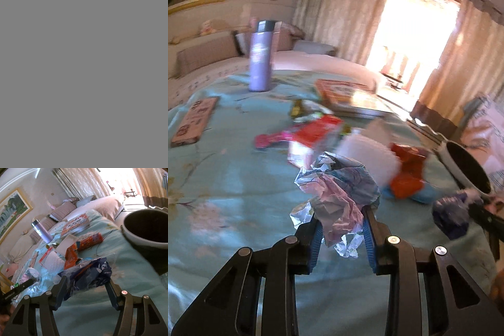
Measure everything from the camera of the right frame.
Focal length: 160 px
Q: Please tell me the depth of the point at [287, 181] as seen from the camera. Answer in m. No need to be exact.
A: 0.19 m
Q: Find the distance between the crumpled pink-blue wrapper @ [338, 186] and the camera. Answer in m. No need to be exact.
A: 0.10 m
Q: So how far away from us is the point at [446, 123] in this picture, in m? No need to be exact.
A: 1.61 m
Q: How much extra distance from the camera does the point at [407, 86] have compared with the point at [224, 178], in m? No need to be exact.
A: 2.60 m
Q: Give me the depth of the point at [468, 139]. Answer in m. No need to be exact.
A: 1.05 m
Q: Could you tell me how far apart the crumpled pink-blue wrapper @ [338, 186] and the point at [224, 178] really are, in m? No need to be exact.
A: 0.16 m
